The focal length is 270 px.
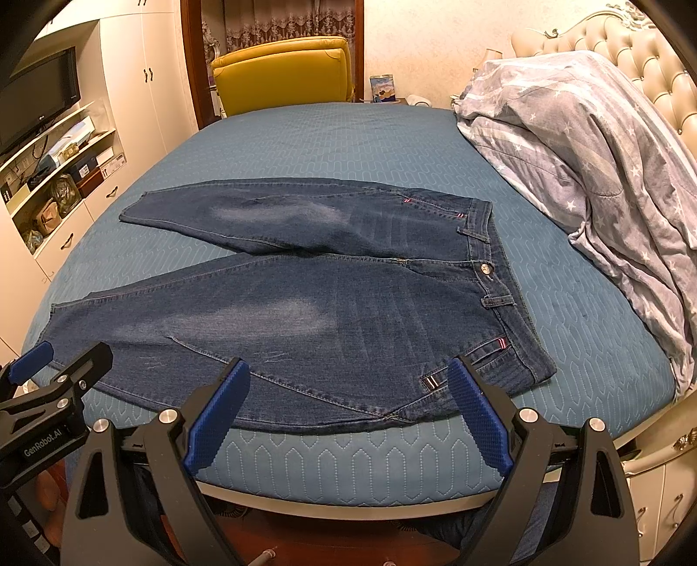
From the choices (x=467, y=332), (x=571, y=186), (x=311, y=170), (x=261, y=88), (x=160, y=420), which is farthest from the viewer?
(x=261, y=88)

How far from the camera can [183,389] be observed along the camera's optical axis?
259mm

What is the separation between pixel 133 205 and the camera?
1.872 feet

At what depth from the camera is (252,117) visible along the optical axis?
46.26 inches

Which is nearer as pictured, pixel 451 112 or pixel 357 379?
pixel 357 379

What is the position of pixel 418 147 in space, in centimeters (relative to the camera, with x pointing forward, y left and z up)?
(75.4, -21.4, 45.1)

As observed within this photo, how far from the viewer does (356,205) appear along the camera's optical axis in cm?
48.9

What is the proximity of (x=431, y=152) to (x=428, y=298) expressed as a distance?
0.60 meters

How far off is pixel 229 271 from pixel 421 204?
36.3 cm

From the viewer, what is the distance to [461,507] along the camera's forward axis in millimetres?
202

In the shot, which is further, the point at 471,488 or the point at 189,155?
the point at 189,155

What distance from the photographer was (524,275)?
1.256 ft

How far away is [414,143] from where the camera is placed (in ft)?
2.57

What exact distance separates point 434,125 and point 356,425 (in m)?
1.19

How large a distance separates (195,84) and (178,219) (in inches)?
90.33

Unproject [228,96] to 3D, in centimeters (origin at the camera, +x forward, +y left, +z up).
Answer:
(122.6, 77.0, 120.6)

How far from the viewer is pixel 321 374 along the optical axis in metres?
0.28

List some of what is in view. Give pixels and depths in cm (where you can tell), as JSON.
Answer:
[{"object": "tufted headboard", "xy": [610, 46]}, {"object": "teal bed", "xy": [332, 143], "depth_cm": 76.5}, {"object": "grey star-patterned duvet", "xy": [587, 153]}]
